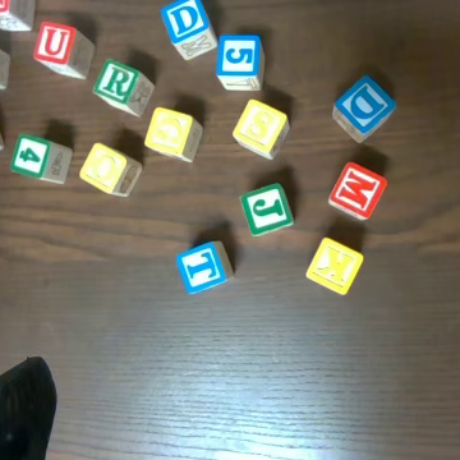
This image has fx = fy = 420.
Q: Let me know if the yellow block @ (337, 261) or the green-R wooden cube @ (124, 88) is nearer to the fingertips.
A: the yellow block
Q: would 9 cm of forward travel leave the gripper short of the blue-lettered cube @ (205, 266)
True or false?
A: true
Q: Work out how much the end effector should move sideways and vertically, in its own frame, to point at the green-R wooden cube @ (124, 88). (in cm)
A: 9.5 cm left; 3.8 cm up
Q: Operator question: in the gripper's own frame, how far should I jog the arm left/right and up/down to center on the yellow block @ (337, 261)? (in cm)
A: 5.8 cm right; 6.6 cm down
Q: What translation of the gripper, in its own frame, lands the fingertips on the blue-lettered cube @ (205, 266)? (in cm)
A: 3.3 cm left; 7.6 cm down; 18.6 cm forward
